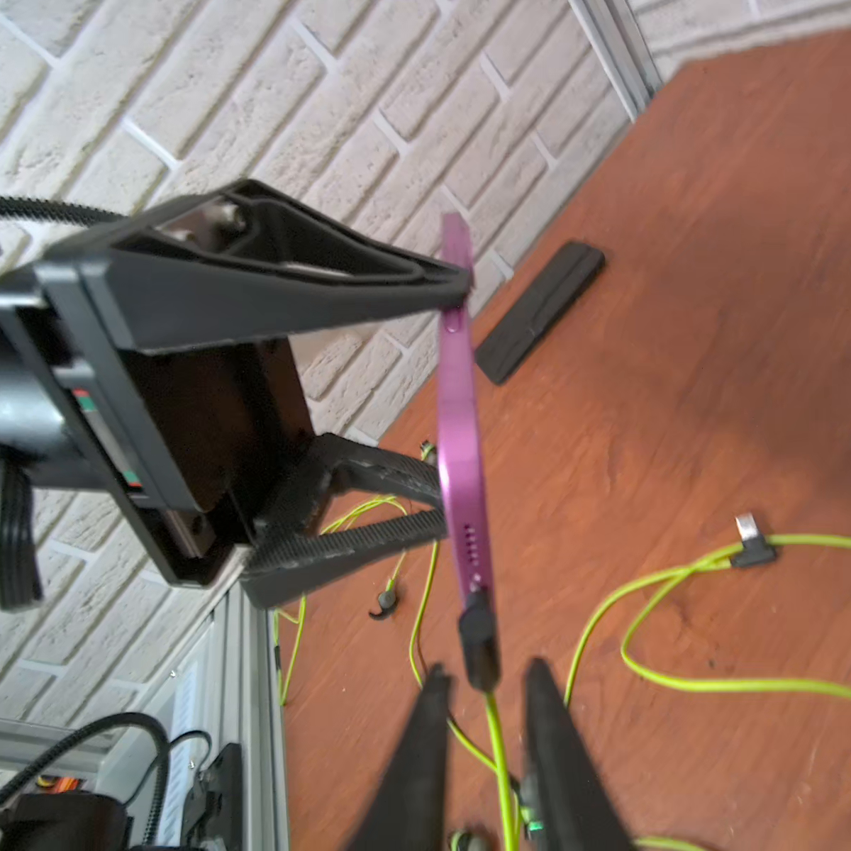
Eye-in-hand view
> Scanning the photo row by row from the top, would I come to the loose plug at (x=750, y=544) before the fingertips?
Yes.
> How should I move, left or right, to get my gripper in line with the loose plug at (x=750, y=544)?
right
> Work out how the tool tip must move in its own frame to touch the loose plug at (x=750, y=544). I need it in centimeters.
You'd move 11.7 centimeters right, 5.8 centimeters down and 11.0 centimeters forward.
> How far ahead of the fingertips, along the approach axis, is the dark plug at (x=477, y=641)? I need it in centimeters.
Around 0.6 centimeters forward.
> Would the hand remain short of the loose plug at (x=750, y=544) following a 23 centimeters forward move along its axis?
no
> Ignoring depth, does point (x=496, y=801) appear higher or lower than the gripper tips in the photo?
In the photo, point (x=496, y=801) appears lower than the gripper tips.
